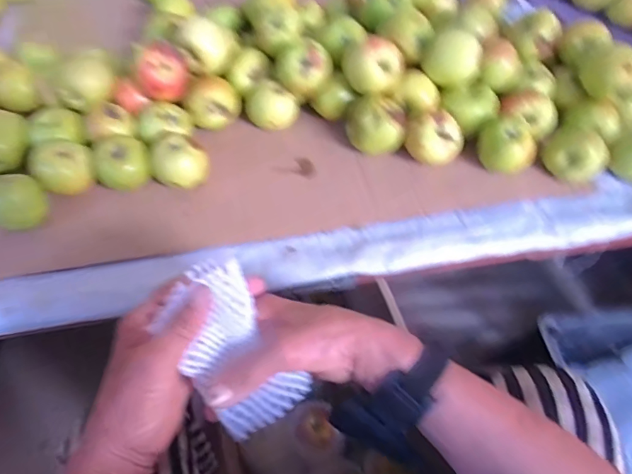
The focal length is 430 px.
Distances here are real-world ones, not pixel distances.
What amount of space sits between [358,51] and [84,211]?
0.360m

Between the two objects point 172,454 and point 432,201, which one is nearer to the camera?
point 172,454

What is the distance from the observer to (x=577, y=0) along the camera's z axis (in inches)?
30.63

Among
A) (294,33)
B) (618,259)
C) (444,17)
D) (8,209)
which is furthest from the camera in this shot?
(618,259)

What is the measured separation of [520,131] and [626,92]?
0.505ft

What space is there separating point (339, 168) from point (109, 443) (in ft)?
1.262

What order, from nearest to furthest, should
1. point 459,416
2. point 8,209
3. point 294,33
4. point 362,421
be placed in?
point 459,416 < point 362,421 < point 8,209 < point 294,33

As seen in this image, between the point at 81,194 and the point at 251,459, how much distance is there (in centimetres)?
44.5

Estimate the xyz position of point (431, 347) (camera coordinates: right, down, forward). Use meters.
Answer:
(0.236, 0.226, 0.894)

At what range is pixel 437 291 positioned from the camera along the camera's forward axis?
0.881 metres

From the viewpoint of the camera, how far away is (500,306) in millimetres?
907

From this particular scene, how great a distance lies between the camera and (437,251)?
1.553 feet

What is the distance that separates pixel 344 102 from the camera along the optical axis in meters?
0.531

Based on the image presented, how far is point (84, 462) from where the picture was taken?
0.252 metres

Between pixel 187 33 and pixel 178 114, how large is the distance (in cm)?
10.2

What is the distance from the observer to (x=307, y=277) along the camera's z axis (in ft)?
1.447

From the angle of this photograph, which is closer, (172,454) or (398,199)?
(172,454)

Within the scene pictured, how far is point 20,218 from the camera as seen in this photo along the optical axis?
436 mm

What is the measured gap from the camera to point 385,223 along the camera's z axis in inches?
19.44

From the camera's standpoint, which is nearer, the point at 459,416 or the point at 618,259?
the point at 459,416

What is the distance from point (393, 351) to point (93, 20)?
72.2 cm

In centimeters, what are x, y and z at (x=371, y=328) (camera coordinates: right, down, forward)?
(4.1, 6.8, 32.0)

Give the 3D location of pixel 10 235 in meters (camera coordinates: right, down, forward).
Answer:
(-0.331, -0.002, 0.449)
